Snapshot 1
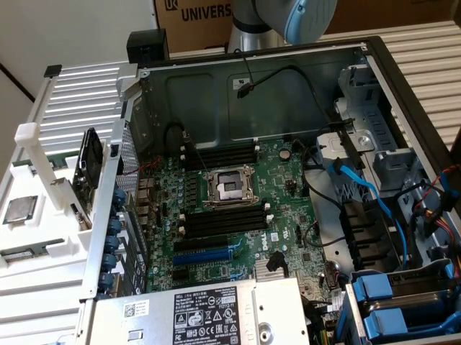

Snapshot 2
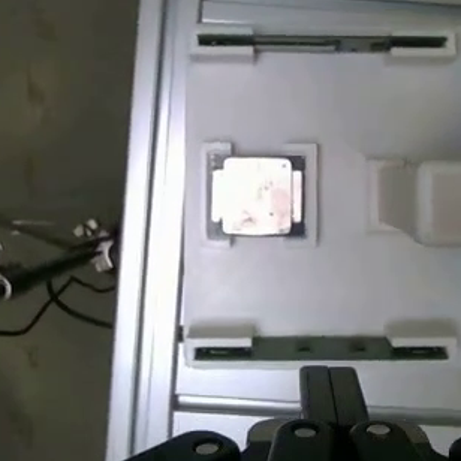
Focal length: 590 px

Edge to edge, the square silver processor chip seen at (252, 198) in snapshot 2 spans 5 cm.
